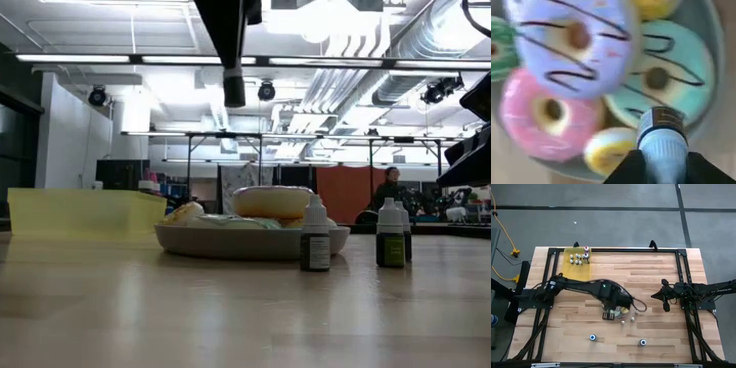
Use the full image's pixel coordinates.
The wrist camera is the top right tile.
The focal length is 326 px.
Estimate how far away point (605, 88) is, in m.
0.208
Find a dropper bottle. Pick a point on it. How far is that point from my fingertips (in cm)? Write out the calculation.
Where the fingertips would meet: at (673, 170), depth ≈ 11.0 cm
Dropper bottle: at (663, 150), depth ≈ 10.2 cm
Forward = object depth - fingertip depth = 10.2 - 11.0 = -0.8 cm
Right of the fingertips ≈ -0.4 cm
Down from the fingertips ≈ -0.8 cm
Distance = sqrt(forward^2 + right^2 + down^2) = sqrt((-0.8)^2 + (-0.4)^2 + (-0.8)^2) = 1.2 cm
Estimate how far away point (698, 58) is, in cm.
22.6
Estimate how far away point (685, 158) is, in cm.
10.3
